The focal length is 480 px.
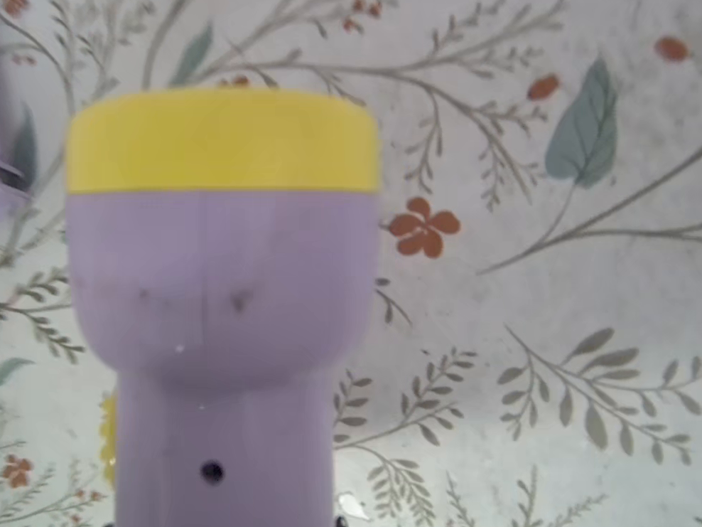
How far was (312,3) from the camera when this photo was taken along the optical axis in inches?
6.51

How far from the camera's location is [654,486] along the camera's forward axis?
15.7 cm

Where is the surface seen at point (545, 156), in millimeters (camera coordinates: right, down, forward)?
(53, -29, 160)

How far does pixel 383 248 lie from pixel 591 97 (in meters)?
0.068

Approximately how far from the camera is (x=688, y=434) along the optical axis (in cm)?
15.7

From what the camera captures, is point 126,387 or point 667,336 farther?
point 667,336

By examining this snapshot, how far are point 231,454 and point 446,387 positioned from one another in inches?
4.16

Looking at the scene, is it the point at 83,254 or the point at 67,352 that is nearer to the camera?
the point at 83,254

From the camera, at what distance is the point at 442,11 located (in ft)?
0.535

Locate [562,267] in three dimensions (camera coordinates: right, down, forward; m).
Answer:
(0.058, 0.001, 0.159)

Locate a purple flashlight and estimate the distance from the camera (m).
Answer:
(220, 279), 0.059 m

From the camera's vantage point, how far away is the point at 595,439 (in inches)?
6.21

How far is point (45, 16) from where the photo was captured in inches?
6.75

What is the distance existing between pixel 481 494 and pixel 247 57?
0.501ft

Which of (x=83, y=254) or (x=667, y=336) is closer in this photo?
(x=83, y=254)

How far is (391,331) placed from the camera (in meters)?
0.161

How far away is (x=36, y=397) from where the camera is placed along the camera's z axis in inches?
6.54

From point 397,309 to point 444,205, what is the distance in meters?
0.033
